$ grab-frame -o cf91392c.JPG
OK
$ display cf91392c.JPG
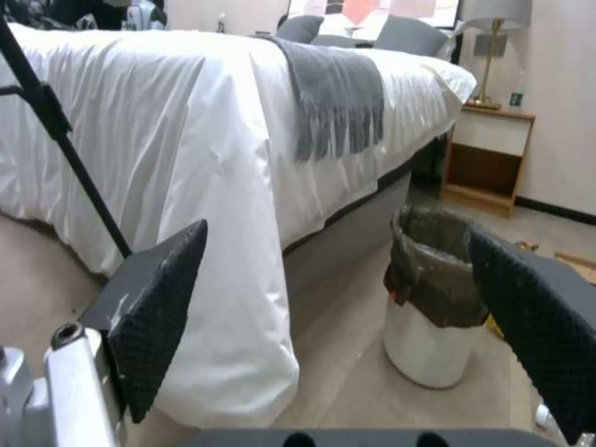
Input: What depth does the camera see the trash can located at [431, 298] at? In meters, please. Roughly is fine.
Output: 0.6
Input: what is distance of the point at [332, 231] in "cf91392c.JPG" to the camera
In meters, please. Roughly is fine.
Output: 1.0
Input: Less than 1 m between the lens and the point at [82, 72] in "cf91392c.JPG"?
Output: Yes.
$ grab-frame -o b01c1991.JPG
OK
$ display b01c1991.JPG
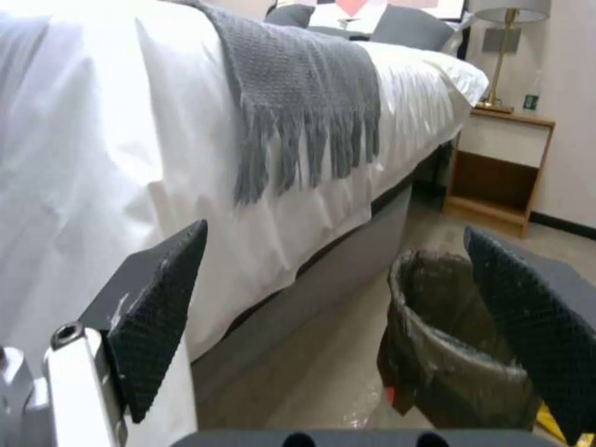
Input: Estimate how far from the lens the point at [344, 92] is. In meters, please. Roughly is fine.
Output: 0.5
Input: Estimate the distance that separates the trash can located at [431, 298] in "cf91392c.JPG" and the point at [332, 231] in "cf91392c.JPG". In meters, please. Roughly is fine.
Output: 0.4
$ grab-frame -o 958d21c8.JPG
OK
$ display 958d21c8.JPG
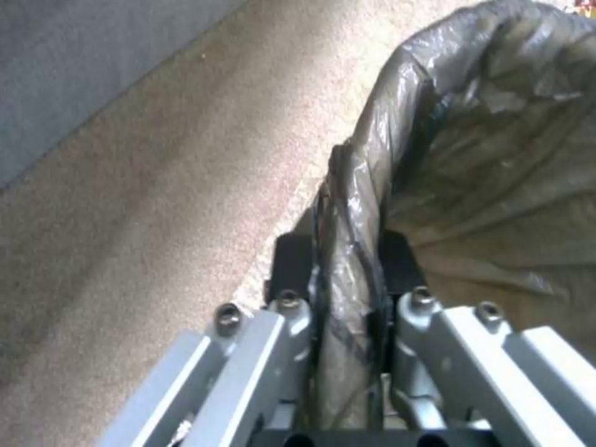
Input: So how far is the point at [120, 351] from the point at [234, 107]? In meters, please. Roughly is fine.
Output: 0.2
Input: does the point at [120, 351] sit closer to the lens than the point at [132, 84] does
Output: Yes.
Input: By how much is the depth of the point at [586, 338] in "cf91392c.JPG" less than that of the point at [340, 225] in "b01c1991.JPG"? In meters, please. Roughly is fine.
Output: 0.6
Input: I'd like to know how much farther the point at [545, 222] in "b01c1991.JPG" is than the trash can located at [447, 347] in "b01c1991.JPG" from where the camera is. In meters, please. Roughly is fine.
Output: 1.3
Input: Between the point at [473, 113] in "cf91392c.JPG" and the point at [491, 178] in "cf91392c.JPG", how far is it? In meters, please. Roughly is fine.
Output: 0.4
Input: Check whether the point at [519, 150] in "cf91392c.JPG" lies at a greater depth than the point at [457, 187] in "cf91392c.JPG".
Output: No.
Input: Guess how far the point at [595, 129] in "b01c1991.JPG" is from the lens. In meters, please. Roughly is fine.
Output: 1.5
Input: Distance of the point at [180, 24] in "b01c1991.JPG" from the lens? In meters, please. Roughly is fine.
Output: 0.3
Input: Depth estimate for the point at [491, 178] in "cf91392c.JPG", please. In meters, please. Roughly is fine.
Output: 1.8
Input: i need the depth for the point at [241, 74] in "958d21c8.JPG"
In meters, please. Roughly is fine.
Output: 0.4
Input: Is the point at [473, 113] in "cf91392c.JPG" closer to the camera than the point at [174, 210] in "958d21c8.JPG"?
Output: No.
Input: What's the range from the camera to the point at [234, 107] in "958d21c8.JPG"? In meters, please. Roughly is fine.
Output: 0.4
